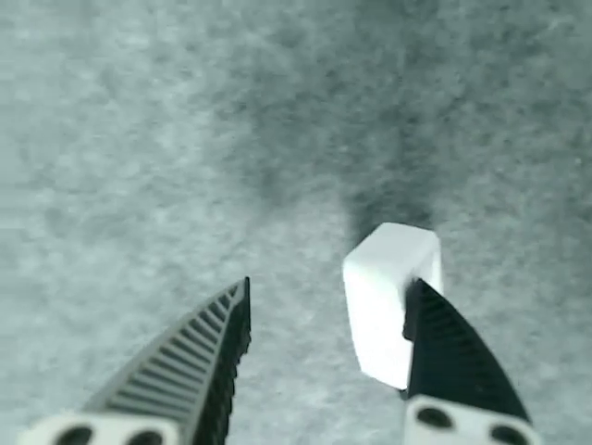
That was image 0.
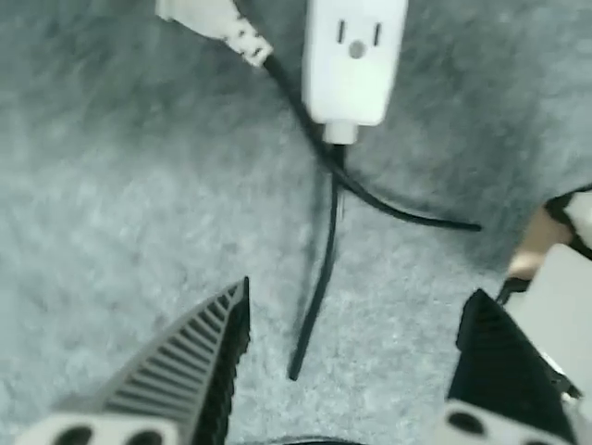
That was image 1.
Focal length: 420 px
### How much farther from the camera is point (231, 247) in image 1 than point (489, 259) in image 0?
4.1 cm.

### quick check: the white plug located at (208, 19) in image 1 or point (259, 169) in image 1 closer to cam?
The white plug located at (208, 19) in image 1.

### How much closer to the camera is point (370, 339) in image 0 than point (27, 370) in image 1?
8.0 cm.

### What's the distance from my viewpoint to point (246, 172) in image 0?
Roughly 14.0 cm.

